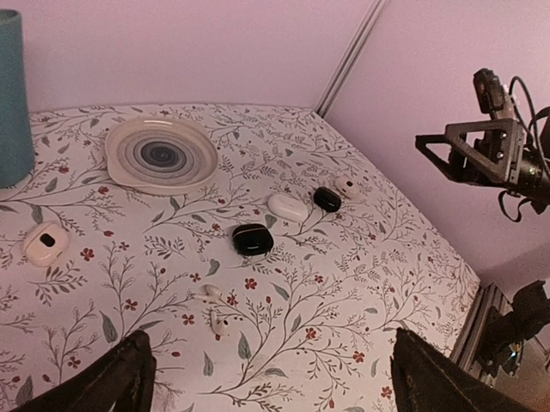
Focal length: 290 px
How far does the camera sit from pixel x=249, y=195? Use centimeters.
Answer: 47.1 centimeters
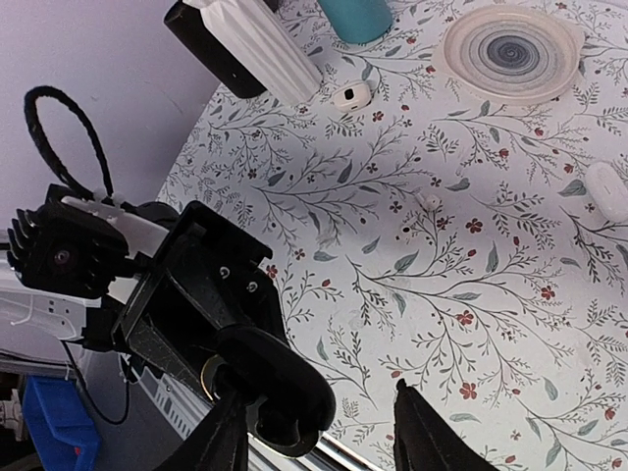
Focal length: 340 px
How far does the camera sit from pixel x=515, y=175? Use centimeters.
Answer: 31.7 centimeters
